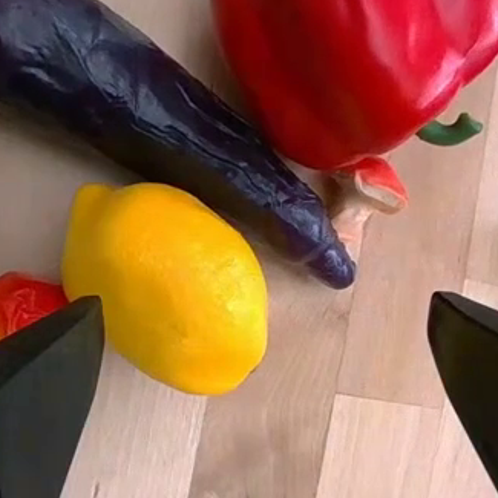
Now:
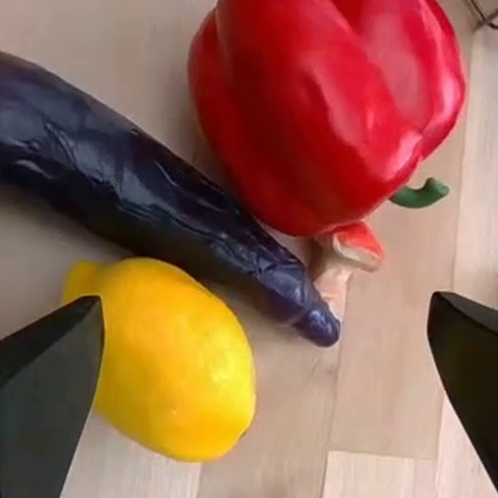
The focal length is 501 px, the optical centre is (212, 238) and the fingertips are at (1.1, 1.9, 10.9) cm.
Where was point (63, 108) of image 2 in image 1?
[75, 13]
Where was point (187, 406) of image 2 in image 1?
[198, 336]
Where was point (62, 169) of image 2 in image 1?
[74, 80]
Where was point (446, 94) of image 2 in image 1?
[496, 13]
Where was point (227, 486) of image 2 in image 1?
[232, 426]
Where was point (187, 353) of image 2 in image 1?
[200, 282]
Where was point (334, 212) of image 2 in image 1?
[362, 142]
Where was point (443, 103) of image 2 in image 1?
[492, 23]
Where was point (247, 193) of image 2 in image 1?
[268, 122]
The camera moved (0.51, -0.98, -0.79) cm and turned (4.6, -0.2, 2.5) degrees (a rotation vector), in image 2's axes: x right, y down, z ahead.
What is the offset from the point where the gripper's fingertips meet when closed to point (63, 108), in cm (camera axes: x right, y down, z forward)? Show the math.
Same point in image 1: (75, 13)
Lens distortion: small
Without the rotation = (75, 13) rotated by (-4.6, 0.2, -2.5) degrees = (73, 66)
Disparity in y = 66 - 108 = -42 px
Pixels from centre = 66 - 238 = -172 px
Depth = (focal length · move down - pixels from centre · move ahead) / disparity = (501 · (-0.98) - (-172) · (-0.79)) / (-42) = (-490.98 - 135.88) / (-42) = -626.86 / (-42) = 14.9 cm
Right of the camera = (x - centre x) · depth / focal length = (63 - 212) · 14.9 / 501 = -4.4 cm
Down from the camera = (y - centre y) · depth / focal length = (108 - 238) · 14.9 / 501 = -3.9 cm
From the fingertips = (right, down, depth) - fingertips = (-4.4, -3.9, 14.9) - (1.1, 1.9, 10.9) = (-5.5, -5.8, 4.0) cm
Between the fingers? no
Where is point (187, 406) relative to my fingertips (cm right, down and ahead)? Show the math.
Same point in image 1: (198, 336)
Lens distortion: small
Without the rotation = (198, 336) rotated by (-4.6, 0.2, -2.5) degrees = (205, 379)
Disparity in y = 379 - 406 = -27 px
Pixels from centre = 379 - 238 = 141 px
Depth = (focal length · move down - pixels from centre · move ahead) / disparity = (501 · (-0.98) - 141 · (-0.79)) / (-27) = (-490.98 - (-111.39)) / (-27) = -379.59 / (-27) = 14.1 cm
Right of the camera = (x - centre x) · depth / focal length = (187 - 212) · 14.1 / 501 = -0.7 cm
Down from the camera = (y - centre y) · depth / focal length = (406 - 238) · 14.1 / 501 = 4.7 cm
From the fingertips = (right, down, depth) - fingertips = (-0.7, 4.7, 14.1) - (1.1, 1.9, 10.9) = (-1.8, 2.8, 3.2) cm
Between the fingers? no
